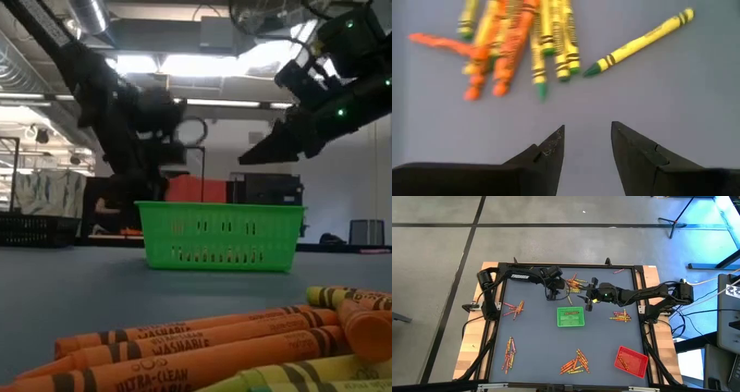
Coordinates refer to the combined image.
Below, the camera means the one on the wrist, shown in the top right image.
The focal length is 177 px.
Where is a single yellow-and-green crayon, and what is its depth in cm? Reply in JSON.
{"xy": [639, 40], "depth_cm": 13.0}
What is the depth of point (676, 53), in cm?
13.2
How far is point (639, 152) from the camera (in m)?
0.067
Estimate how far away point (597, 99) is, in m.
0.135
